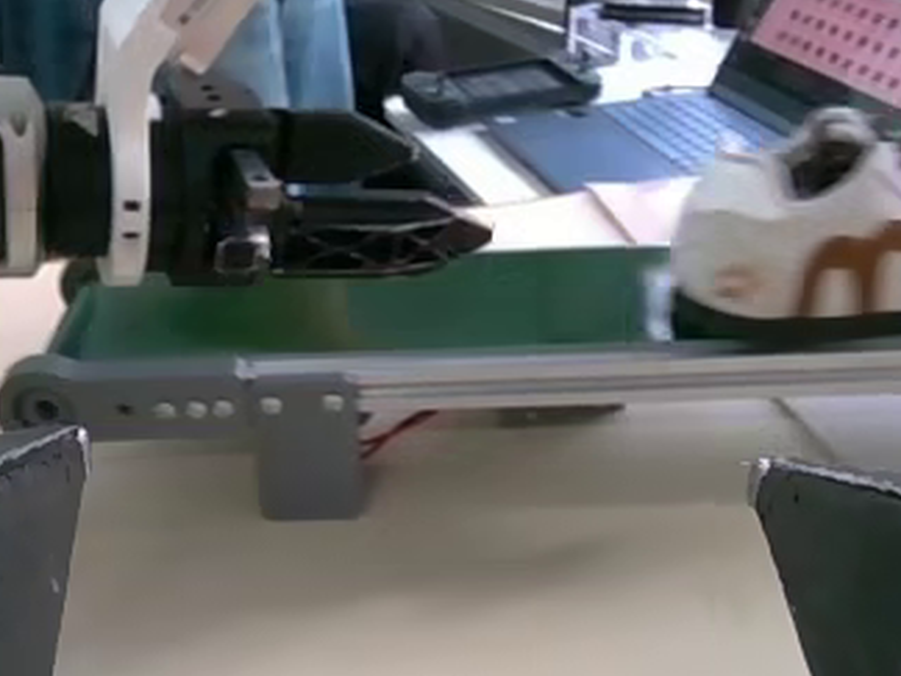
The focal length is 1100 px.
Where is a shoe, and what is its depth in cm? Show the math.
Location: (832, 237)
Endpoints: (865, 121), (880, 335)
Apparent span = sqrt((880 - 865)^2 + (335 - 121)^2) = 215 px
Physical span ≈ 7.1 cm
Distance = focal length * physical span / apparent span = 1100 * 7.1 / 215 = 36.3 cm
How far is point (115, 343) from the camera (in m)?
0.390
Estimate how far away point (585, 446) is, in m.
0.426
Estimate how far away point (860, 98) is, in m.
0.761
